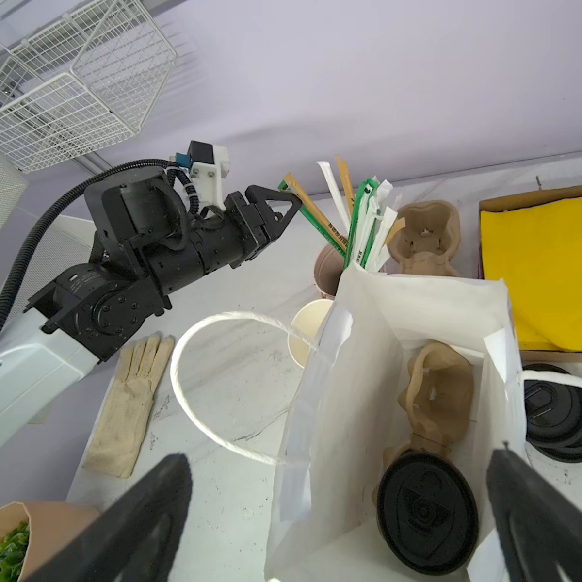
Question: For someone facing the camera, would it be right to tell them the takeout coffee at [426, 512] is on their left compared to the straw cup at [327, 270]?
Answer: yes

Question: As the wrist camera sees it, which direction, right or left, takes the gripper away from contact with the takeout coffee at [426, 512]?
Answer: left

